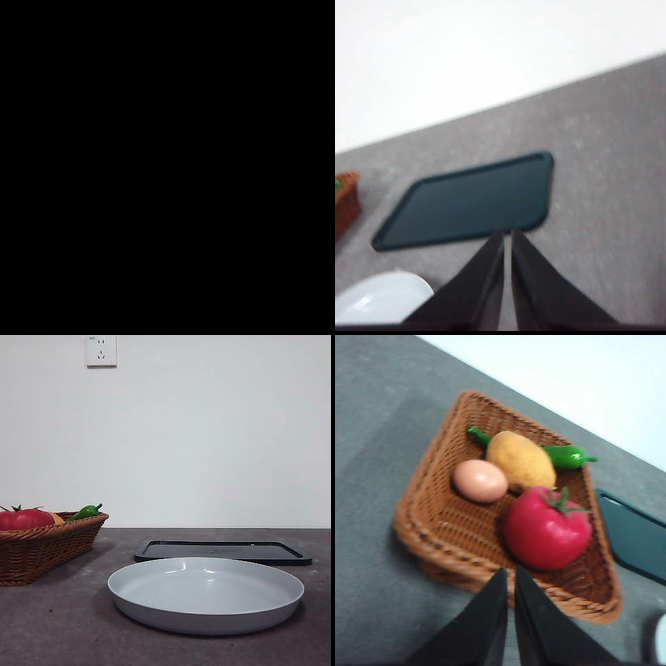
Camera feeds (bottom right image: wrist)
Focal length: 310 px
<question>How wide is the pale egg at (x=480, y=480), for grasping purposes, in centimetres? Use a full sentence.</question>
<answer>The estimated width of the pale egg at (x=480, y=480) is 5.8 centimeters.</answer>
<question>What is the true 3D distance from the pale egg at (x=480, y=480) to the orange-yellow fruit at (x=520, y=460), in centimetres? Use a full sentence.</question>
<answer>Taking depth into account, the pale egg at (x=480, y=480) and the orange-yellow fruit at (x=520, y=460) are 5.9 centimeters apart.</answer>
